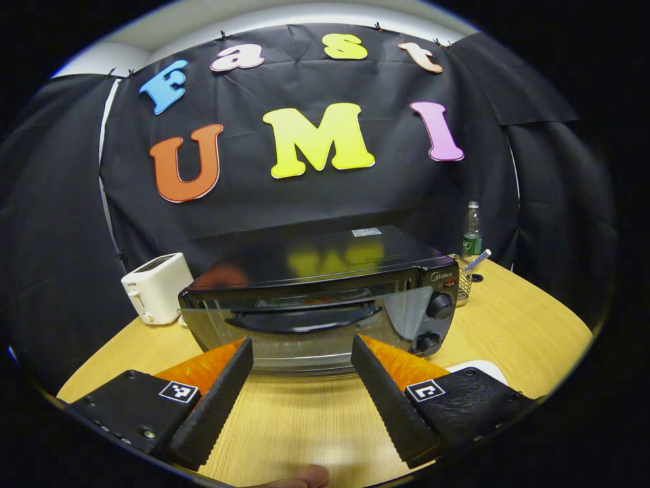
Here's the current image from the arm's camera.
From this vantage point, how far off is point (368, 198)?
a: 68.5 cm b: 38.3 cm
a: 68.5 cm
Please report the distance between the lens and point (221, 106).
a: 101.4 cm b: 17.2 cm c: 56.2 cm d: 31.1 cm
c: 56.2 cm
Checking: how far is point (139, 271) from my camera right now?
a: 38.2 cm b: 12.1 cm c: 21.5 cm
a: 38.2 cm
